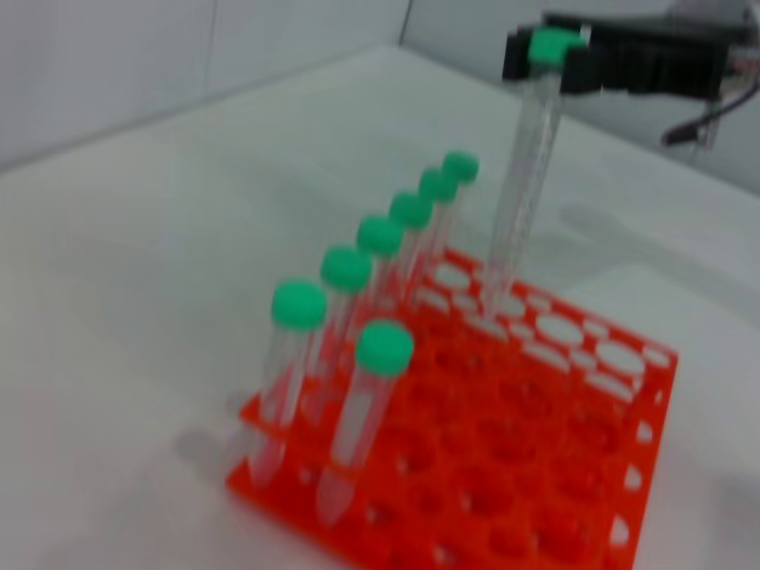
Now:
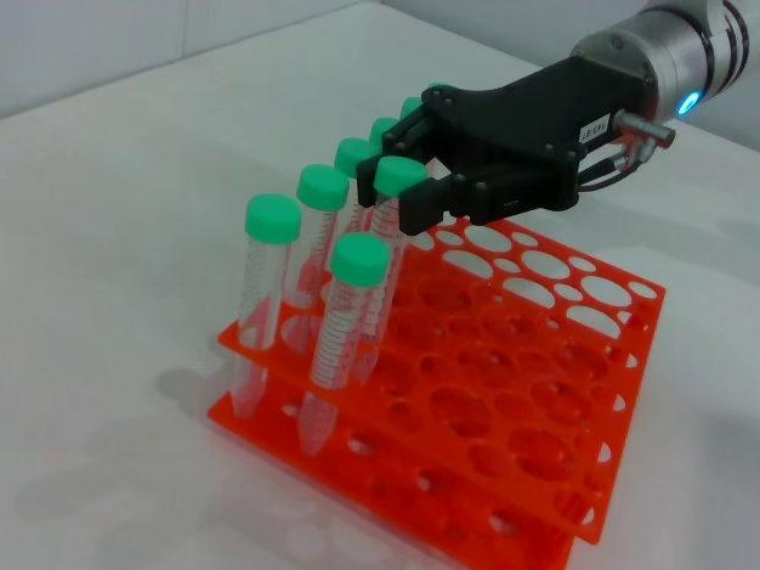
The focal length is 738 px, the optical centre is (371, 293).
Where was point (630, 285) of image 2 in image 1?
[644, 350]
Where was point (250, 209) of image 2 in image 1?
[277, 296]
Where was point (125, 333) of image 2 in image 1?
[144, 393]
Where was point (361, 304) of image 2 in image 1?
[383, 388]
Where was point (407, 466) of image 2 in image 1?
[422, 539]
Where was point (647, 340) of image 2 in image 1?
[662, 411]
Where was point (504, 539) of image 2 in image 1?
out of view
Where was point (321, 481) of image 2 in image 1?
[336, 554]
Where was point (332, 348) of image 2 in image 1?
[352, 427]
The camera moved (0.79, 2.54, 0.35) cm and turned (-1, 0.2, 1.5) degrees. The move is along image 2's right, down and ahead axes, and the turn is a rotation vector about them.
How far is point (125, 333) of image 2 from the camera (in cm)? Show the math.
Match in image 1: (144, 393)
Lens distortion: small
Without the rotation = (144, 393) rotated by (1, -0.2, -1.5) degrees = (144, 386)
Parallax in y = 386 − 333 = 53 px
Pixels from centre = 386 − 293 = 93 px
Depth = (focal length × move down − pixels from centre × move ahead) ÷ parallax = (738 × 2.54 − 93 × 0.35) ÷ 53 = (1874.52 − 32.55) ÷ 53 = 1841.97 ÷ 53 = 34.8 cm
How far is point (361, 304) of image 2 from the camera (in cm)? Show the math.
Match in image 1: (383, 388)
Lens distortion: small
Without the rotation = (383, 388) rotated by (1, -0.2, -1.5) degrees = (383, 375)
Parallax in y = 375 − 304 = 71 px
Pixels from centre = 375 − 293 = 82 px
Depth = (focal length × move down − pixels from centre × move ahead) ÷ parallax = (738 × 2.54 − 82 × 0.35) ÷ 71 = (1874.52 − 28.7) ÷ 71 = 1845.82 ÷ 71 = 26.0 cm
